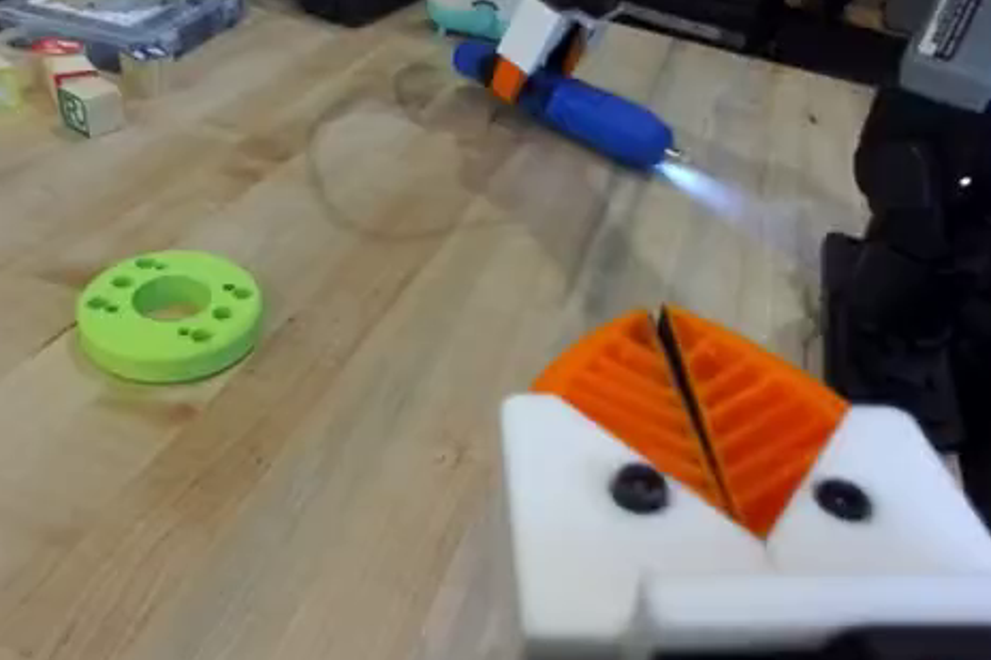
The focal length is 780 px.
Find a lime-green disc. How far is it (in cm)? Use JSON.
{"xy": [169, 306], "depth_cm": 41.2}
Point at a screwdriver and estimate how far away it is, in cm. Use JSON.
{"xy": [596, 118], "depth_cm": 62.3}
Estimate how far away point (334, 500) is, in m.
0.335
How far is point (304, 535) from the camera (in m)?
0.320
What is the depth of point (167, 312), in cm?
40.9
